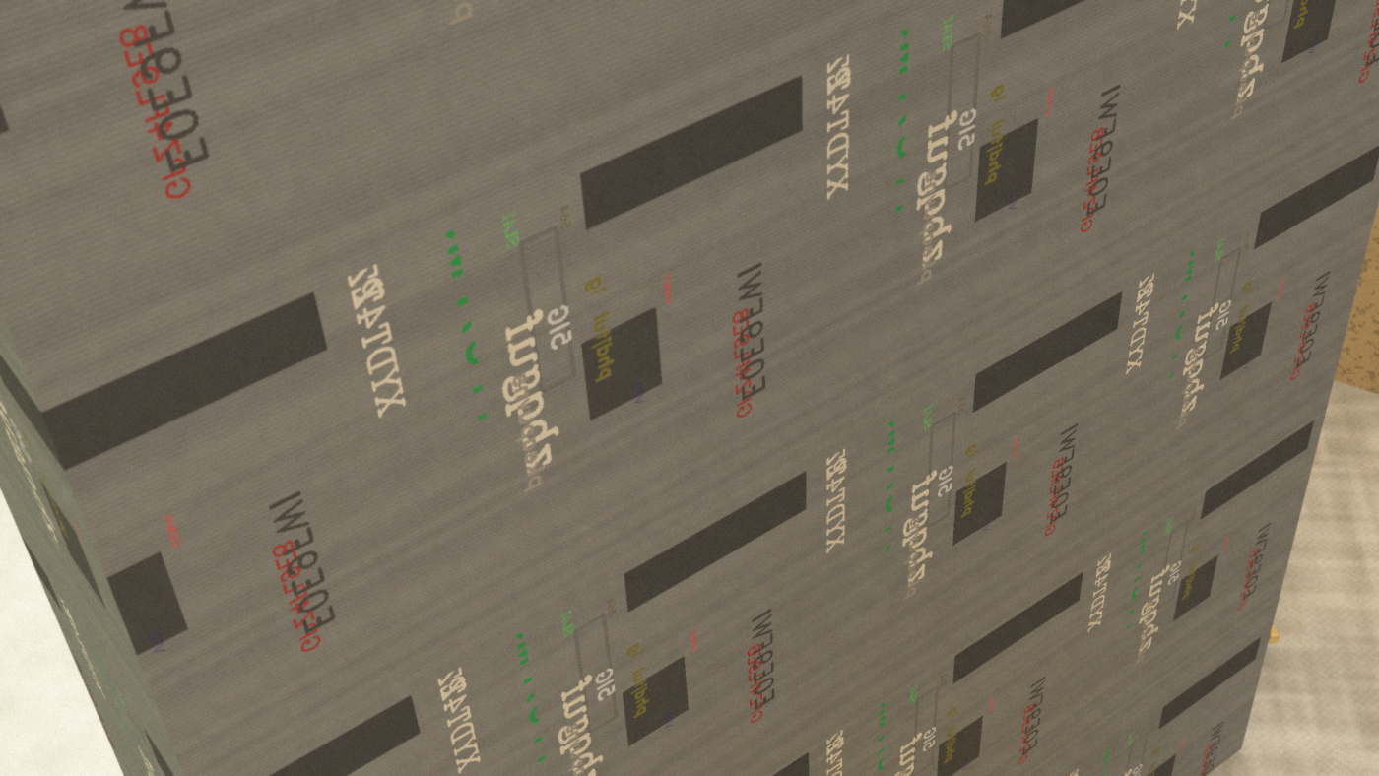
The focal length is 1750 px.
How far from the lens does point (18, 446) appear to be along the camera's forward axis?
0.183 meters

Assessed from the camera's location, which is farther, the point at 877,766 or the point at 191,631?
the point at 877,766

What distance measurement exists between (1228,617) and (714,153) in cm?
19.8

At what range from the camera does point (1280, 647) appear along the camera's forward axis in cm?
40.8

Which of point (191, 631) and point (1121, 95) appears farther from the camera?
point (1121, 95)

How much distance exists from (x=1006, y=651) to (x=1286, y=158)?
0.092m

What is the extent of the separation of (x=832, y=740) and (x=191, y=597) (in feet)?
0.408

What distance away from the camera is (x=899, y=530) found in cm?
25.2

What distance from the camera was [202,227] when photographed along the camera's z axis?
0.155 metres

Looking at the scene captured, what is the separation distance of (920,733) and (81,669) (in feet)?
0.433

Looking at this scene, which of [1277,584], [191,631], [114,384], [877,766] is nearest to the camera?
[114,384]

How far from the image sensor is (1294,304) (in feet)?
0.955

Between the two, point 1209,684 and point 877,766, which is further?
point 1209,684

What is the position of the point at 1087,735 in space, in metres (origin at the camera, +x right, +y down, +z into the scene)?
(0.075, 0.066, 0.331)

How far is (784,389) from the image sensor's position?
0.716 ft

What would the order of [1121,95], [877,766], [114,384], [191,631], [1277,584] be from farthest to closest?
[1277,584], [877,766], [1121,95], [191,631], [114,384]

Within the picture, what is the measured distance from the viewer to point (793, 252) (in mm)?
206

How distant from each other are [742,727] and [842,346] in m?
0.065

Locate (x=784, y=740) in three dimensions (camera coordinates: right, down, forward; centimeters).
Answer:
(1.4, 5.3, 26.3)

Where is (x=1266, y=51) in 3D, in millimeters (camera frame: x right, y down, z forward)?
(81, -47, 246)

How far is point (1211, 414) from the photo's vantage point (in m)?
0.293

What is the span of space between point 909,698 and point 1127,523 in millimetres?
49

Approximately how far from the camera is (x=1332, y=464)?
1.486 ft
